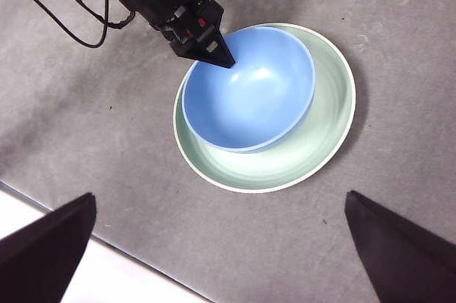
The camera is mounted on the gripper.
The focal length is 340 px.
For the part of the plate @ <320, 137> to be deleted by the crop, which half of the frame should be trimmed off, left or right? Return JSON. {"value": "right"}
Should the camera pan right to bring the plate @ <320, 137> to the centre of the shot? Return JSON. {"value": "yes"}
